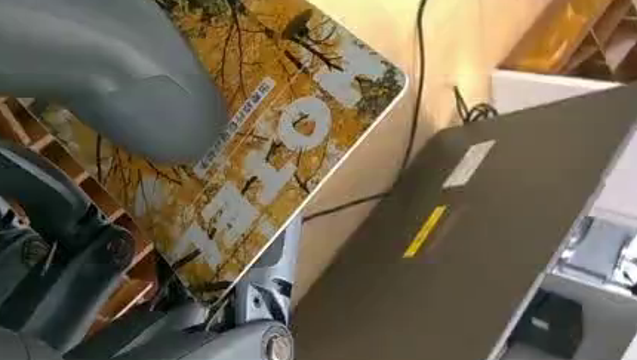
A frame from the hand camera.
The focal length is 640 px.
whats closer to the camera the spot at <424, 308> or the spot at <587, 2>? the spot at <424, 308>
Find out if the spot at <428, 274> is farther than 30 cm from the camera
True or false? true
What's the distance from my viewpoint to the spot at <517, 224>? 50.3 cm
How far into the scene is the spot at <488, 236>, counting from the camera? 51.6 cm
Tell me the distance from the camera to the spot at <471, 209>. 55.5 cm
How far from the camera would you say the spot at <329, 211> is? 61.7 cm
